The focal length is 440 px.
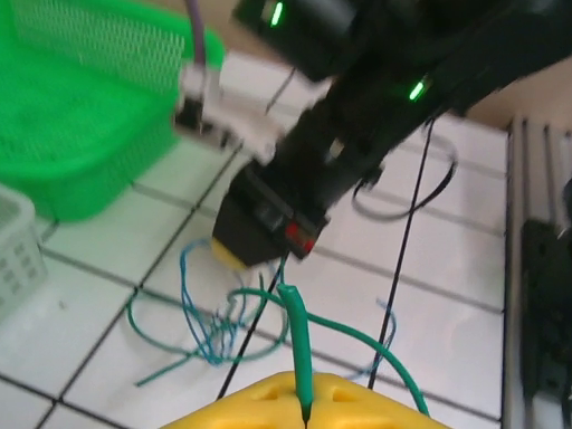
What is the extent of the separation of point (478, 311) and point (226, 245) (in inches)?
9.08

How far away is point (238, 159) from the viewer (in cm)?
48.5

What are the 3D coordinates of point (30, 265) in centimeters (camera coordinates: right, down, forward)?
(-18.9, 3.8, 33.0)

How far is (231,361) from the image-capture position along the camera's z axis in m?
0.325

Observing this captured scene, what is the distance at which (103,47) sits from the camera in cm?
52.5

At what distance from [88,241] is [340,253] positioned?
0.223m

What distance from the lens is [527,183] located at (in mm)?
508

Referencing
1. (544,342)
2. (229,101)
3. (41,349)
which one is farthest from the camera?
(544,342)

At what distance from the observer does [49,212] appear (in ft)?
1.225

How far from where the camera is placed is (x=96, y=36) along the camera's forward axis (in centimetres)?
52.0

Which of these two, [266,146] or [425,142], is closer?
[266,146]

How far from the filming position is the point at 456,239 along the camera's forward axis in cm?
43.7

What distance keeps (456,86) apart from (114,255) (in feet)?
0.987

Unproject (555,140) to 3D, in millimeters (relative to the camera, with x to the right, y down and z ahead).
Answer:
(360, -99, 579)

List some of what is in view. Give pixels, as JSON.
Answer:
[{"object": "green cable", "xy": [298, 333]}]

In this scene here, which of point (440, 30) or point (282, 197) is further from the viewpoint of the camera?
point (282, 197)

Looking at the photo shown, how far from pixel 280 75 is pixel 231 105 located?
0.346m

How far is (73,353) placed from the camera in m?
0.319
